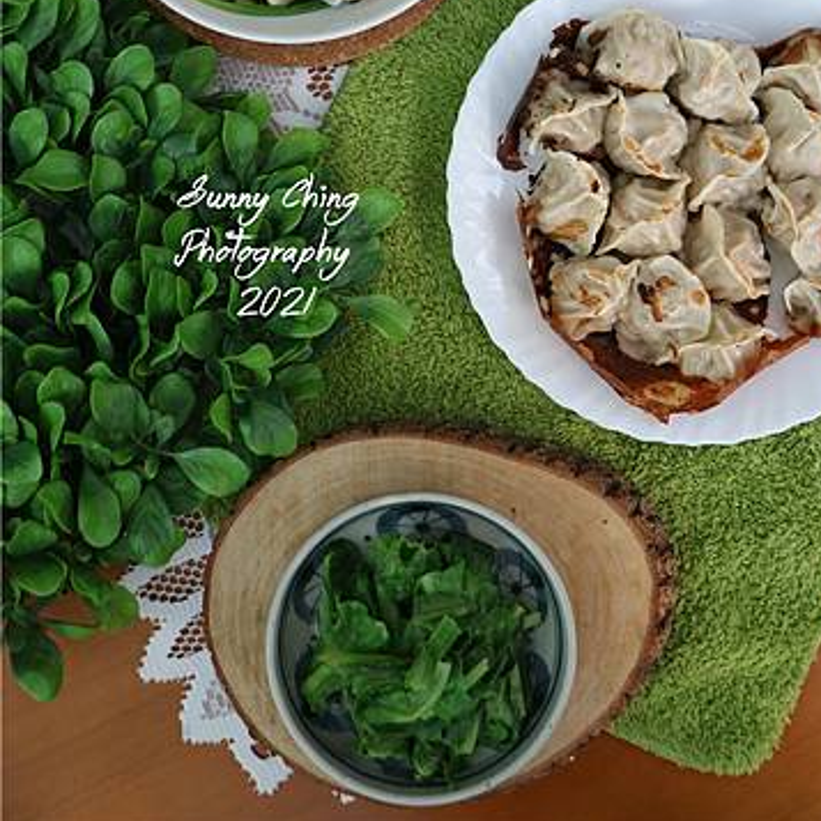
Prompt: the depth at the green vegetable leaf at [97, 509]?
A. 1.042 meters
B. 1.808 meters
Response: A.

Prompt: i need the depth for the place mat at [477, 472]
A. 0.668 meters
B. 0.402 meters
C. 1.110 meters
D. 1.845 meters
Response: C.

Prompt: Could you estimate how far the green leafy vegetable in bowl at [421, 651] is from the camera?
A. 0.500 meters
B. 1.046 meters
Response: B.

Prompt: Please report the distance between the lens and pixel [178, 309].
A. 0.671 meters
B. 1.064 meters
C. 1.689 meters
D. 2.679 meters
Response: B.

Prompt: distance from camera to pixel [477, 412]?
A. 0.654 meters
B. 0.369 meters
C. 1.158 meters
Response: C.

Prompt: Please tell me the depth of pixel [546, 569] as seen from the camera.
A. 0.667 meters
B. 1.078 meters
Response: B.

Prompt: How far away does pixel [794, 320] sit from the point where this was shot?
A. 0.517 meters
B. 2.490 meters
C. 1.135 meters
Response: C.

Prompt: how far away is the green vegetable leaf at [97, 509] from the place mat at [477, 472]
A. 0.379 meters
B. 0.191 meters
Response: B.

